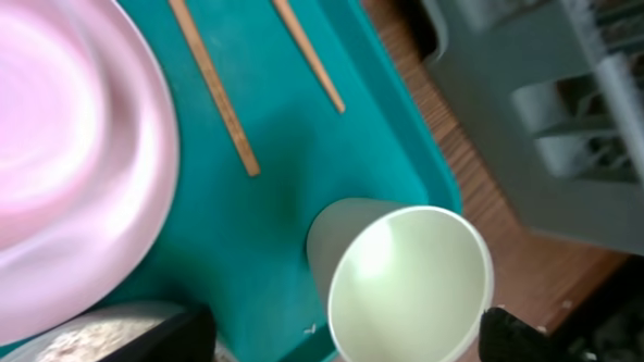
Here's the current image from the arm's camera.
If the gripper were moved 9 cm forward, would its fingertips pass beyond the cup? Return a boolean. Answer: true
Moving the gripper left: does that take it away from the cup? Return a boolean. Answer: true
From the camera's view, does the cup sit to the right or to the left of the plate located at (63, 267)? Answer: right
